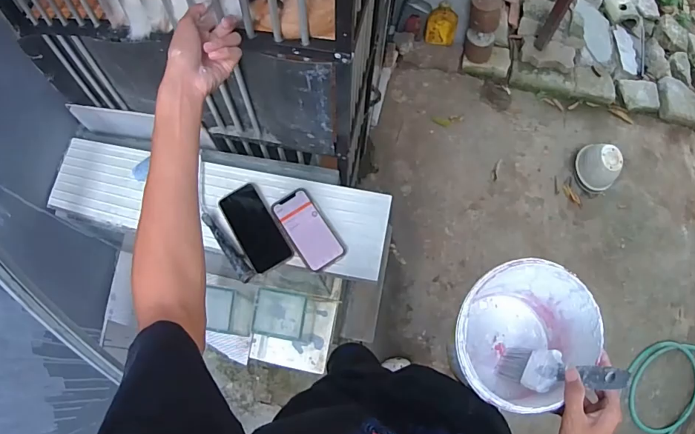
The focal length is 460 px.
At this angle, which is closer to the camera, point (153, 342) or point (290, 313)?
point (153, 342)

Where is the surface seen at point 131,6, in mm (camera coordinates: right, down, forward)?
(-296, -273, 517)

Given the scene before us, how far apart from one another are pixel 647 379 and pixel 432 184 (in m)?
1.082

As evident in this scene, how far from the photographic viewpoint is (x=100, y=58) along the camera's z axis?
671mm

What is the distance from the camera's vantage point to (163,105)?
1.468 feet

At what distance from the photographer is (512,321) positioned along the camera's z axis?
1.965 feet

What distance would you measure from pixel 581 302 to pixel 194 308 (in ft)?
1.366

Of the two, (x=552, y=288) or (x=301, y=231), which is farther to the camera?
(x=301, y=231)

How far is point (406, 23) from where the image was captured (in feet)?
5.319

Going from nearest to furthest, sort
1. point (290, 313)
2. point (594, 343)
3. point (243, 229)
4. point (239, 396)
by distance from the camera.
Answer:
1. point (594, 343)
2. point (290, 313)
3. point (243, 229)
4. point (239, 396)

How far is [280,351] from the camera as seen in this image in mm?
1089

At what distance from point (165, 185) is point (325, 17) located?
0.272 metres

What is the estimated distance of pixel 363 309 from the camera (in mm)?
1383

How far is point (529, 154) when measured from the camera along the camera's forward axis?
1.612 meters

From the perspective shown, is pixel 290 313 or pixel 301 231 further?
pixel 290 313

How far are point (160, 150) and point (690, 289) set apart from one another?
5.971 ft

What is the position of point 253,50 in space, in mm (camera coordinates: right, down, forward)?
(-128, -218, 573)

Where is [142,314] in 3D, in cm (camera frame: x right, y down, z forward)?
(-18.8, 9.1, 38.3)

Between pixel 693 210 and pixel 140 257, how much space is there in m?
2.000

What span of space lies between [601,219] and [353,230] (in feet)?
3.945

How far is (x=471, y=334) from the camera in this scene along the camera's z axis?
0.592 metres

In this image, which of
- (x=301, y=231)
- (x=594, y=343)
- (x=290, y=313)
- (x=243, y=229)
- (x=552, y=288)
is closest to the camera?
(x=594, y=343)

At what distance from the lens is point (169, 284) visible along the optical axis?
39.7cm
